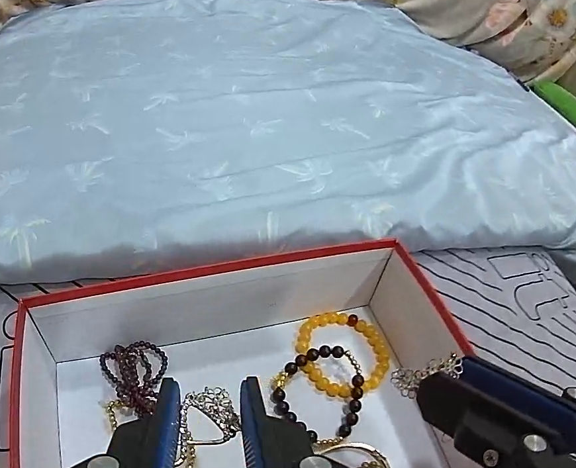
Camera-to-point at (281, 383) range (centimeters)? approx. 23.1 centimetres
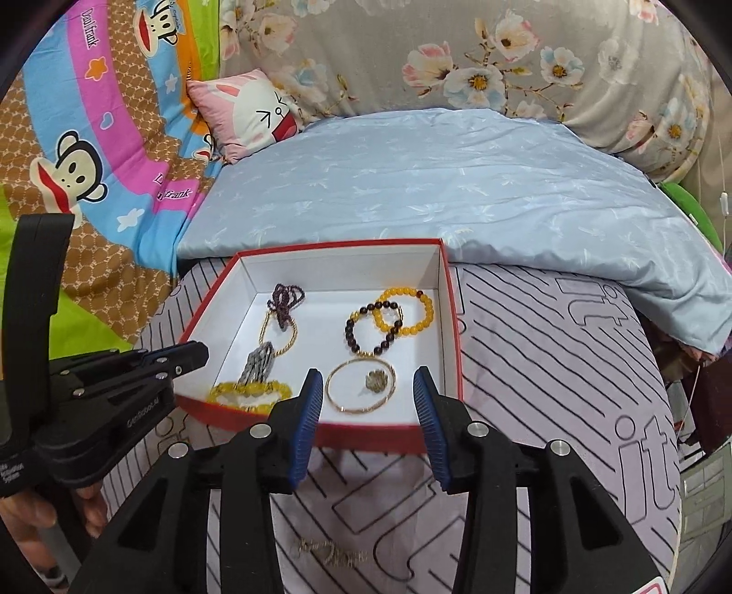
Camera-to-point at (542, 360) range (centimeters)? approx. 22.3 centimetres
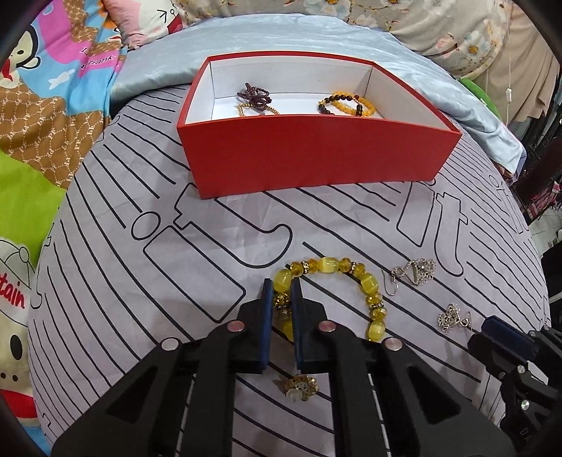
Camera-to-point at (410, 387) range (centimeters)? approx. 4.3 centimetres
